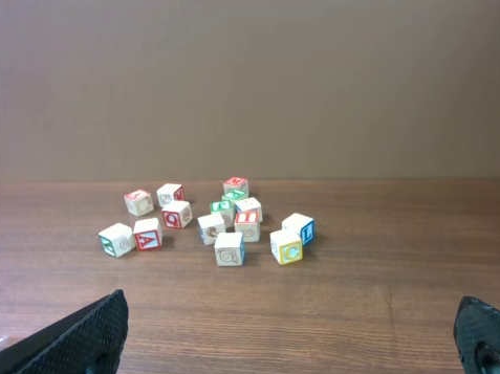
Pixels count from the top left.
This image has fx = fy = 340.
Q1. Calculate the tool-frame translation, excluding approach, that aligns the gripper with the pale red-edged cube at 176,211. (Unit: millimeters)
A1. 167 millimeters to the left, 162 millimeters down.

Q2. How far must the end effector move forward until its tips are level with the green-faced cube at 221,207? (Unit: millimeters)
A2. 357 millimeters.

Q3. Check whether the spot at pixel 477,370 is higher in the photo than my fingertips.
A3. No.

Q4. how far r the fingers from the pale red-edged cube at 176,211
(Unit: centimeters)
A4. 42.5 centimeters.

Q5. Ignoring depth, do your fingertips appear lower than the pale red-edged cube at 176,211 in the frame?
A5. Yes.

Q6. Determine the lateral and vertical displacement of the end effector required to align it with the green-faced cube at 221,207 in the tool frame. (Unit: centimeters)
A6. 10.2 centimeters to the left, 15.6 centimeters down.

